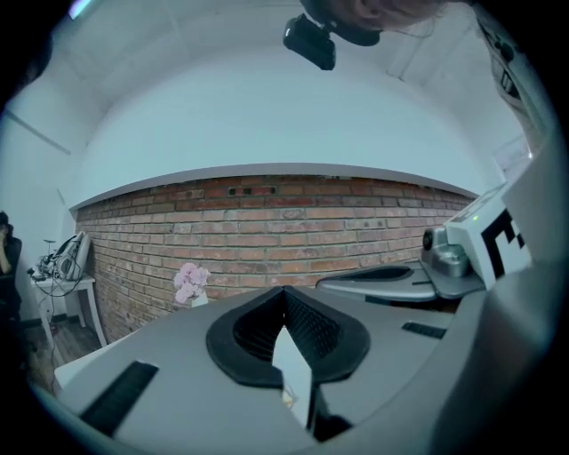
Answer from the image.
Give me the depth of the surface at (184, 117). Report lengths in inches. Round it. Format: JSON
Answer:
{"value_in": 19}
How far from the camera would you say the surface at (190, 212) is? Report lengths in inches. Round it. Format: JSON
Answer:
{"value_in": 23}
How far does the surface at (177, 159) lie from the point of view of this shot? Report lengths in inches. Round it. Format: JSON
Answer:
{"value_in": 18}
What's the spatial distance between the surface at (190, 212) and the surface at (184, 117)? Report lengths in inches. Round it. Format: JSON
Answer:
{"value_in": 21}
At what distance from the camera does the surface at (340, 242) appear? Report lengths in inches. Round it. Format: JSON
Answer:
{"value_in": 22}
